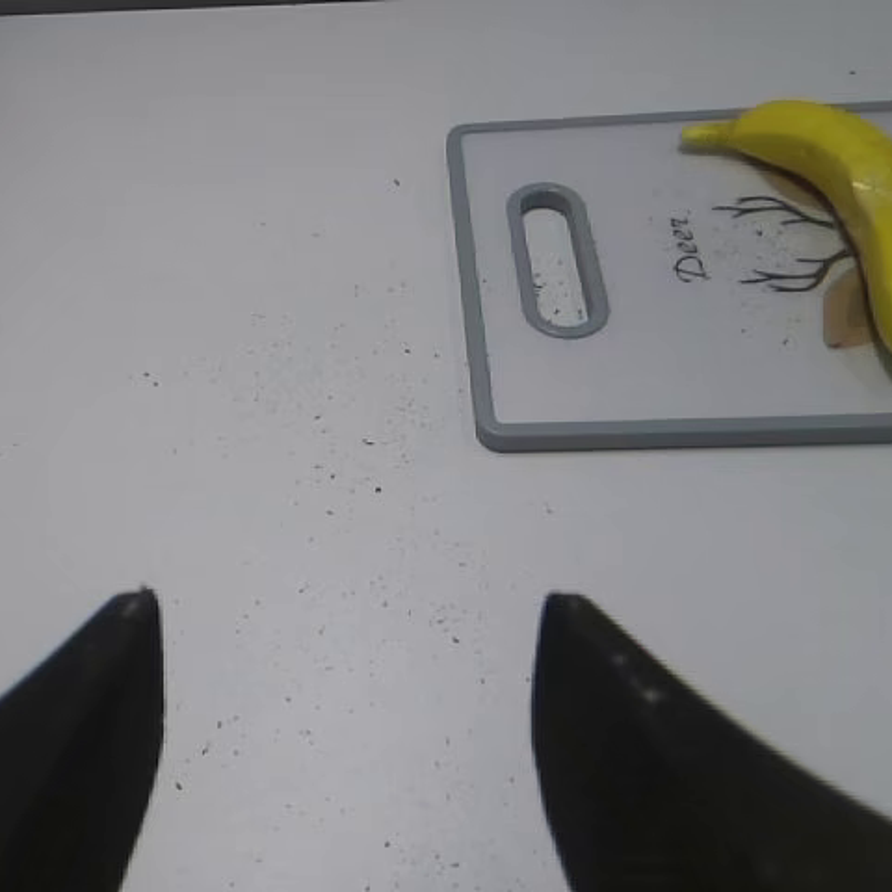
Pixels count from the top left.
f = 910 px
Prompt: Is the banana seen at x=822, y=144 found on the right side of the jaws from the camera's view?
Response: Yep.

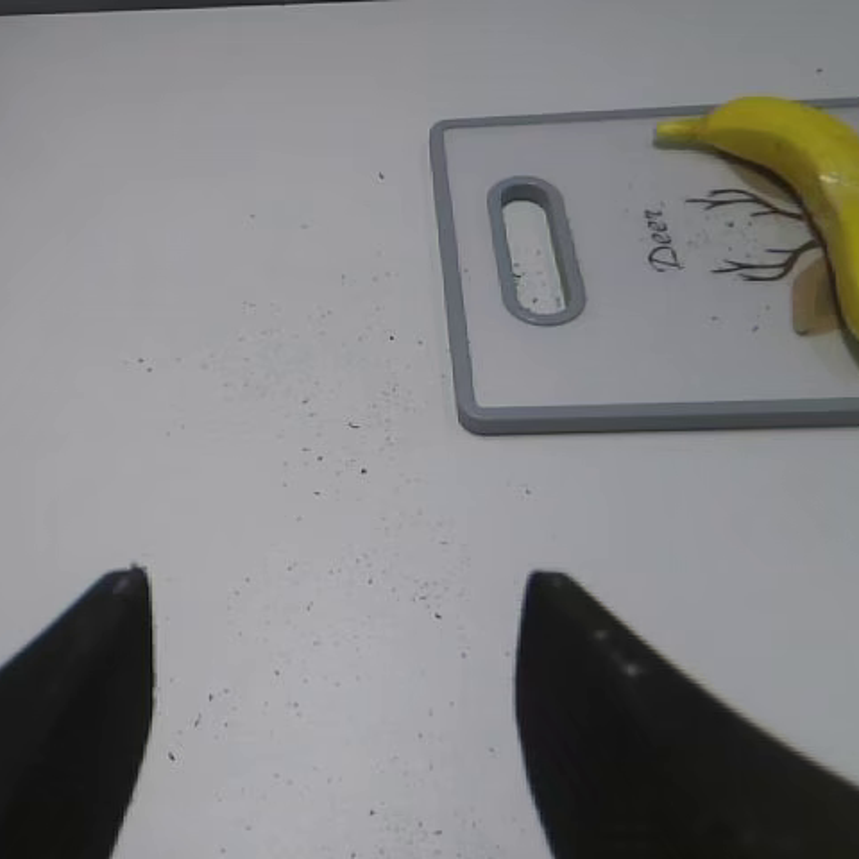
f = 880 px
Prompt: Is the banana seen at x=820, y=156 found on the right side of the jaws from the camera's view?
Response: Yep.

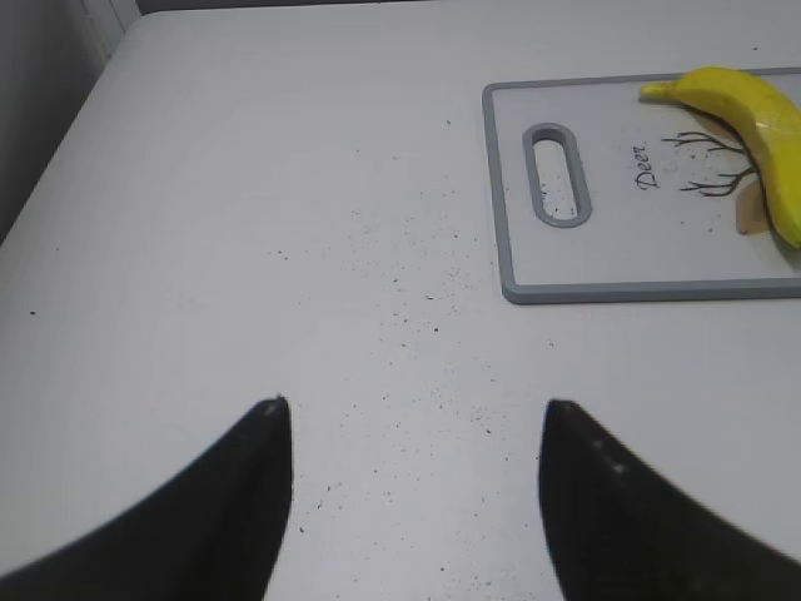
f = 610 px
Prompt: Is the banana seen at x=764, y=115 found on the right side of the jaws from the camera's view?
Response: Yep.

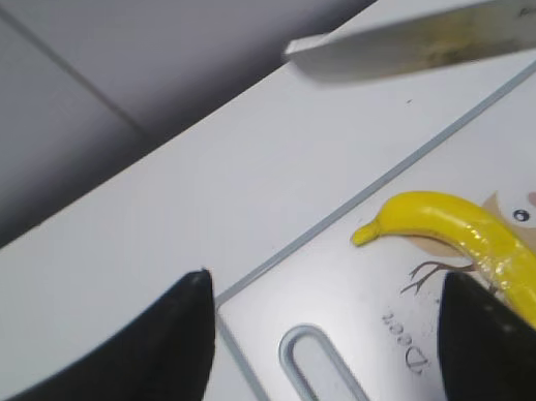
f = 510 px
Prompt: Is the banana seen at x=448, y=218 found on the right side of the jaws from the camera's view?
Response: Yep.

